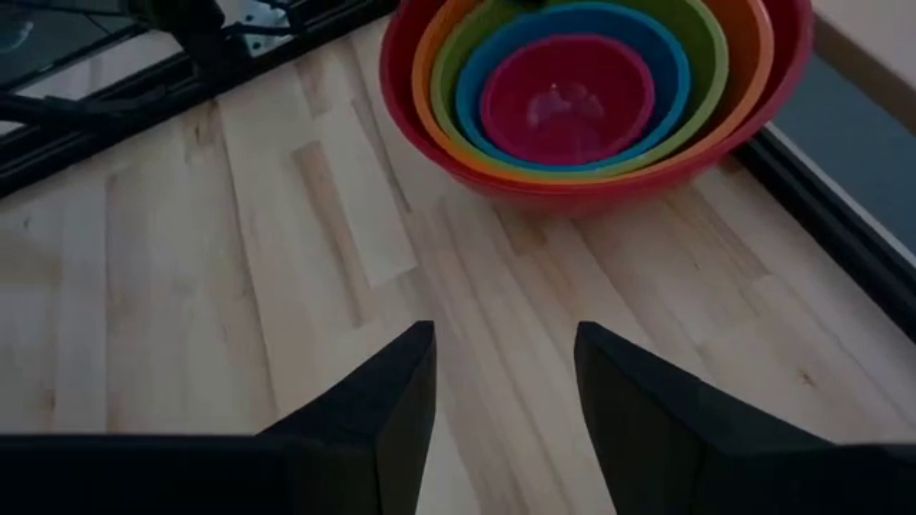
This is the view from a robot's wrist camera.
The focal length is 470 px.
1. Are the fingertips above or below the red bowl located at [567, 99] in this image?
The fingertips appear below the red bowl located at [567, 99] in the image.
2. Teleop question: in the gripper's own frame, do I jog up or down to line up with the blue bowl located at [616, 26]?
Go up.
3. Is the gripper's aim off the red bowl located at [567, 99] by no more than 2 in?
no
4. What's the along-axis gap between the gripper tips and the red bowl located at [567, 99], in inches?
The red bowl located at [567, 99]: 10.9 in.
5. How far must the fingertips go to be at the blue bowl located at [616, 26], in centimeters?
Estimated at 30.4 cm.
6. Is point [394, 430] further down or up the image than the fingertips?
Point [394, 430] is further down in the image.
